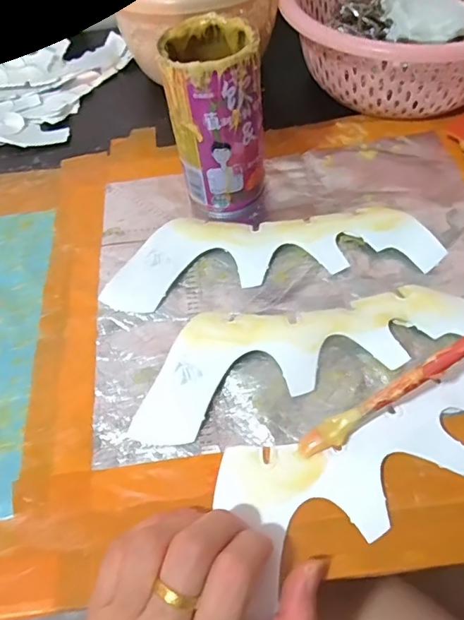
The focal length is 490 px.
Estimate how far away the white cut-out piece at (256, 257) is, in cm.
35.4
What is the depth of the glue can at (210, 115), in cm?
35.7
